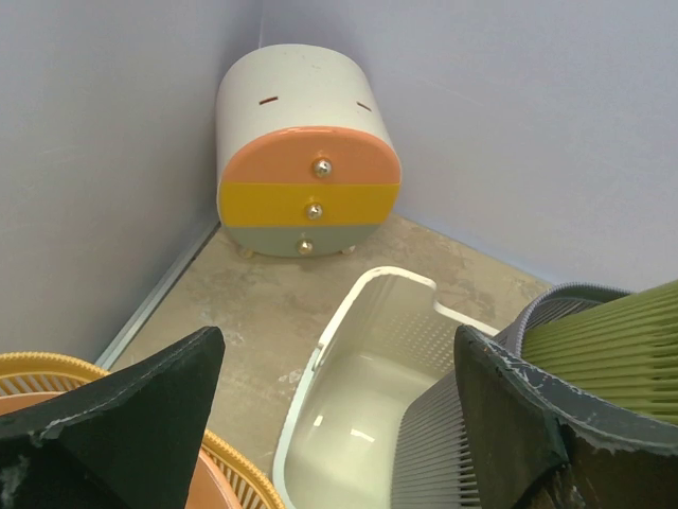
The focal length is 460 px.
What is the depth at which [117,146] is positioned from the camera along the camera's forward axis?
1.576 feet

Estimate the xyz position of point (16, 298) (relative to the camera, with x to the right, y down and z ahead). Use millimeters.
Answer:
(-300, 41, 437)

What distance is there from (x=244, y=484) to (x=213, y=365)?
155mm

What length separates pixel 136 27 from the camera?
1.435ft

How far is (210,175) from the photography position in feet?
2.260

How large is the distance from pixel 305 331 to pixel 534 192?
1.322 ft

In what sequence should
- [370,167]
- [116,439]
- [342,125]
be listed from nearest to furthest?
1. [116,439]
2. [342,125]
3. [370,167]

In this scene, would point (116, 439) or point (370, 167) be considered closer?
point (116, 439)

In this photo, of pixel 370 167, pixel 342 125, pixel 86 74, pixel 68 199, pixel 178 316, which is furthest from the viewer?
pixel 178 316

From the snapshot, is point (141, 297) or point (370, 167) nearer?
point (370, 167)

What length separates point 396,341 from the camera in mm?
582

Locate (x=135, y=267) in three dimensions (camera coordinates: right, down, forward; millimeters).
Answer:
(-262, 17, 600)

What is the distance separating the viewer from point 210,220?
0.717 metres

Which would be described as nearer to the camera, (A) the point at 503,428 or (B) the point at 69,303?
(A) the point at 503,428

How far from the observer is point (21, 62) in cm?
34.4

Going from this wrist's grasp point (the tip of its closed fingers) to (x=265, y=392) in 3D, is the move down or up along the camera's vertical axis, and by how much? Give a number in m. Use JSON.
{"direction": "down", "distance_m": 0.148}

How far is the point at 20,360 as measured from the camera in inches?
10.31

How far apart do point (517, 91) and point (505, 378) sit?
1.927ft

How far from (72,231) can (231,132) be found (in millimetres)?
197

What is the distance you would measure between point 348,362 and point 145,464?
531mm

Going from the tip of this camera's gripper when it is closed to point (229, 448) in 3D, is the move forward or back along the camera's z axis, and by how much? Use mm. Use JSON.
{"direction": "forward", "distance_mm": 104}

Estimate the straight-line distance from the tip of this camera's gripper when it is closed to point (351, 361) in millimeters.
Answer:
483

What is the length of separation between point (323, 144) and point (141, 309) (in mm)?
341

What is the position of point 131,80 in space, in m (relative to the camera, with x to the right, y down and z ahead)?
(-0.204, -0.172, 0.461)

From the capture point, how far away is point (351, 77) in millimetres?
582

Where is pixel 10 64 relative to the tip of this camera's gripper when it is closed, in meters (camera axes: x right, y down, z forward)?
(-0.235, -0.161, 0.188)

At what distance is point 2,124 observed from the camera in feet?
1.151
